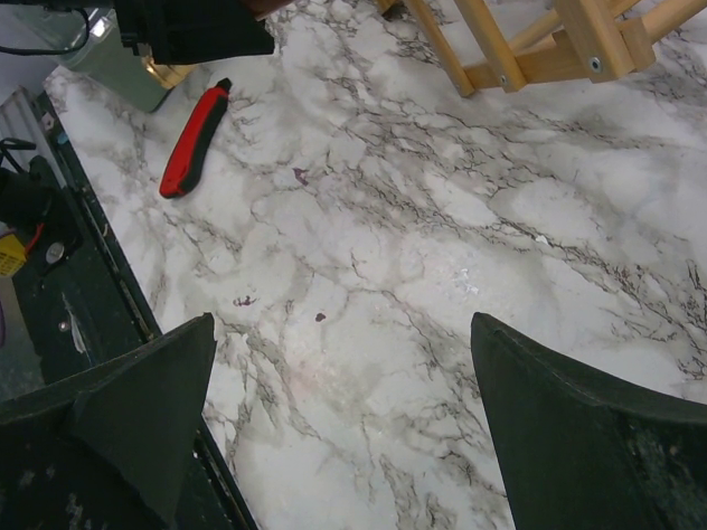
- From where the camera stands, is the spot at pixel (662, 119) or the spot at pixel (623, 64) closer?
Options: the spot at pixel (662, 119) | the spot at pixel (623, 64)
- the spot at pixel (623, 64)
- Has the spot at pixel (382, 135) got more than 1 meter of space between it and the camera?
Options: No | Yes
- No
- which one is more distant the spot at pixel (413, 31) or the spot at pixel (414, 367)
Options: the spot at pixel (413, 31) | the spot at pixel (414, 367)
- the spot at pixel (413, 31)
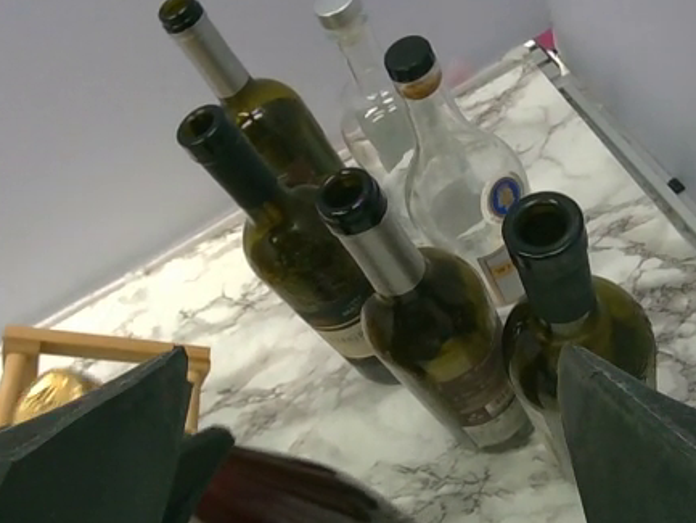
- From where the camera stands, is the spot at pixel (36, 259) or the spot at pixel (351, 271) closer?
Options: the spot at pixel (351, 271) | the spot at pixel (36, 259)
- the spot at pixel (351, 271)
- Has the spot at pixel (256, 32) got more than 1 meter of space between it and the camera?
Options: No | Yes
- No
- which one is more distant the spot at pixel (71, 57) or the spot at pixel (462, 470)
Options: the spot at pixel (462, 470) | the spot at pixel (71, 57)
- the spot at pixel (71, 57)
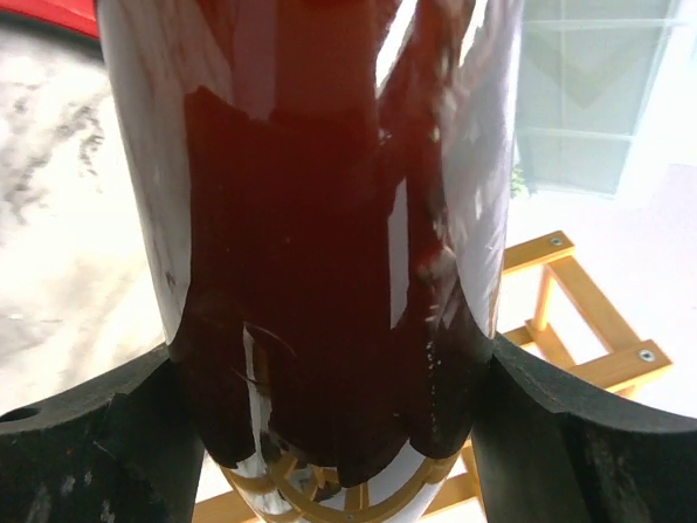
- From where the camera stands, is the spot at pixel (358, 221) or the spot at pixel (675, 379) closer?
Options: the spot at pixel (675, 379) | the spot at pixel (358, 221)
- the spot at pixel (358, 221)
- Has the spot at pixel (578, 9) got more than 0.3 meters of space between it and the camera?
Options: No | Yes
- No
- which one is more distant the spot at pixel (628, 328) or the spot at pixel (625, 422)
Options: the spot at pixel (628, 328) | the spot at pixel (625, 422)
- the spot at pixel (628, 328)
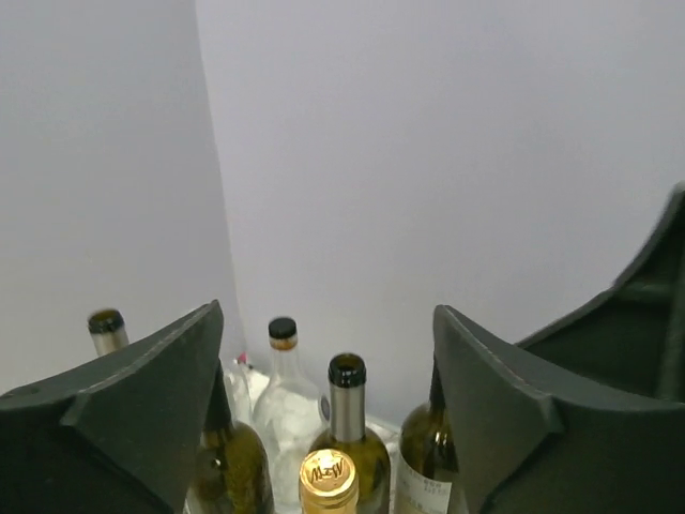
- From where the camera stands, is the spot at pixel (665, 371) or the spot at pixel (226, 432) closer?
Options: the spot at pixel (665, 371) | the spot at pixel (226, 432)
- the spot at pixel (665, 371)
- Has the spot at pixel (562, 169) got more than 0.2 meters of space between it and the camera?
Options: No | Yes
- Yes
- which one is more distant the spot at pixel (621, 77) or the spot at pixel (481, 70)
Options: the spot at pixel (621, 77) | the spot at pixel (481, 70)
- the spot at pixel (481, 70)
